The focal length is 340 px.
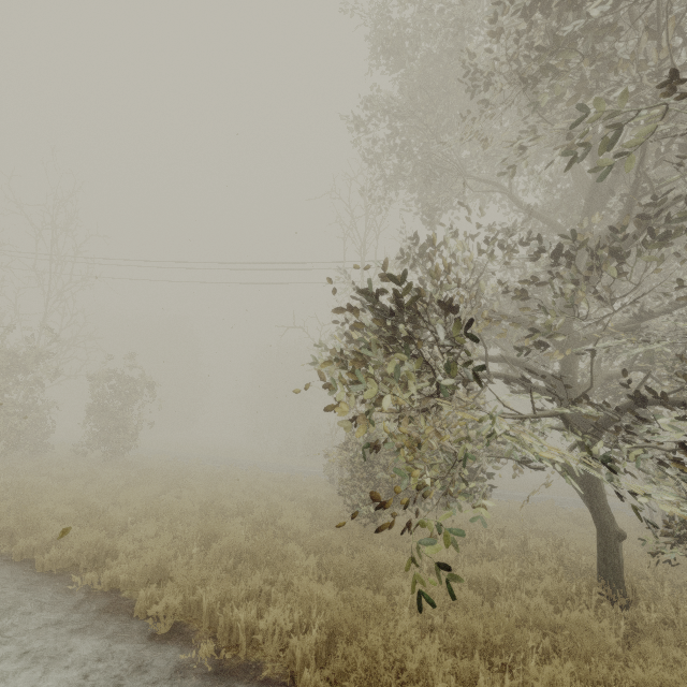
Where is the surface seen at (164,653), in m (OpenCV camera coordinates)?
(-2.17, 3.77, 4.18)

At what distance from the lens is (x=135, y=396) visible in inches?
655

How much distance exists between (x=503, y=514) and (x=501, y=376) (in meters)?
10.1

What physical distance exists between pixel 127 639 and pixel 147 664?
0.63 meters

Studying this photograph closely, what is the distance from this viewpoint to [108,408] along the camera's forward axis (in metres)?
16.7

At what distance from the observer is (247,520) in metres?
8.75

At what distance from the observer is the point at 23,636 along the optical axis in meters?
4.30

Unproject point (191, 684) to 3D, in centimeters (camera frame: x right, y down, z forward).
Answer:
(-165, 371, 374)

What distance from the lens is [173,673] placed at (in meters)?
3.85

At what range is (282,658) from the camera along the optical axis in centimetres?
409

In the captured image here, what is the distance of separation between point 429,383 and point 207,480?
520 inches

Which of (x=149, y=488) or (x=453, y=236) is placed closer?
(x=453, y=236)

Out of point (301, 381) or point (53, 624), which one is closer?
point (53, 624)

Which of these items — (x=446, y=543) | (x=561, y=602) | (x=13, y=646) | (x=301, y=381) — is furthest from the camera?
(x=301, y=381)

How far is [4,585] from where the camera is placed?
5.36 meters

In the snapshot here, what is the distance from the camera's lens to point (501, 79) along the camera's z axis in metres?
9.33

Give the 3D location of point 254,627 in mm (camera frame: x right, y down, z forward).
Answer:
(-1151, 3690, 4465)

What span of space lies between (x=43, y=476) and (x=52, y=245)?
13336 millimetres

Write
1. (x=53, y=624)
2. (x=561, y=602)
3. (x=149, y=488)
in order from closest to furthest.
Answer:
(x=53, y=624) < (x=561, y=602) < (x=149, y=488)

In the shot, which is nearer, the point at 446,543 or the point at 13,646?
the point at 446,543

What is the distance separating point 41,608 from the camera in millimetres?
4879

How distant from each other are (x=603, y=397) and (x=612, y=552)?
4794 mm
